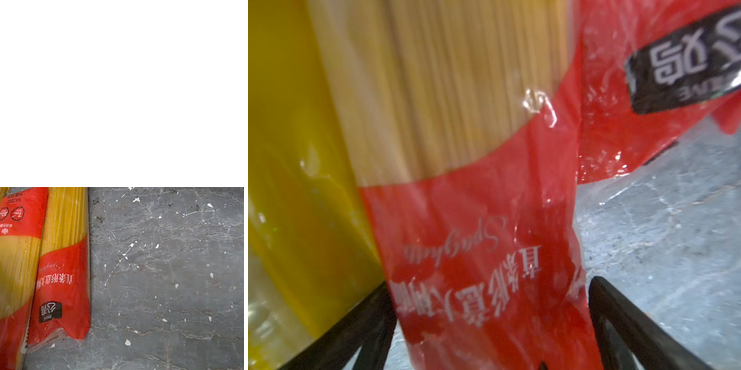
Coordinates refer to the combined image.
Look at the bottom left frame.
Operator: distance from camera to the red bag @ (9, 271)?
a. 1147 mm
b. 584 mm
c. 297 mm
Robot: c
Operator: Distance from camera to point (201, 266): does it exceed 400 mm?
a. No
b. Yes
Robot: a
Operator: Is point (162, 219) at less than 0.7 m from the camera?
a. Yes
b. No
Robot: a
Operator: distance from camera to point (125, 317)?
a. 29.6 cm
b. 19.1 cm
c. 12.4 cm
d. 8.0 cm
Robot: a
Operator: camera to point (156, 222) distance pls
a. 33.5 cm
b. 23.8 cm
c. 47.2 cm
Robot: a
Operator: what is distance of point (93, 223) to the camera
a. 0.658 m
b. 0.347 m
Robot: b
